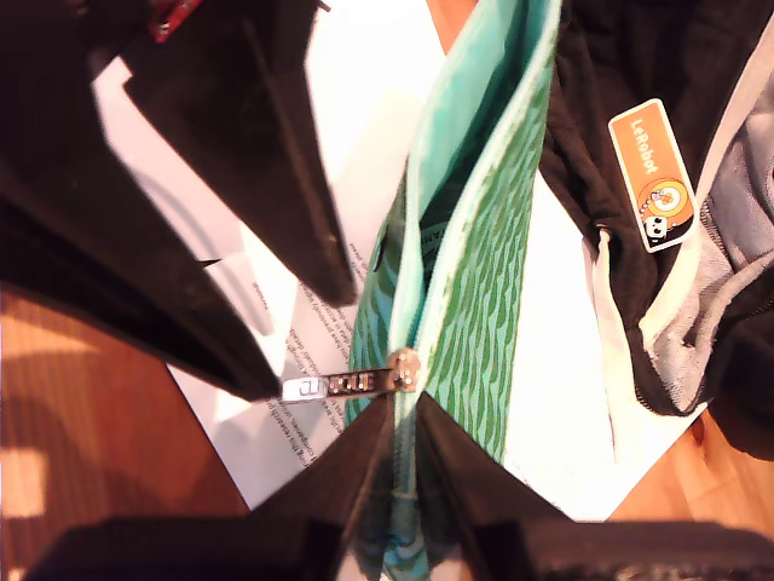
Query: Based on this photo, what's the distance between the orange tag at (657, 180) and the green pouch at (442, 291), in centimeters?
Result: 28.6 cm
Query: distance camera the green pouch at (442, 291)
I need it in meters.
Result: 0.134 m
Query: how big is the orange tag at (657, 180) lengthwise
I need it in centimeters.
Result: 9.9 cm
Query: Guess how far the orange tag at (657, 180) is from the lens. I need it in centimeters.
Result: 36.0 cm
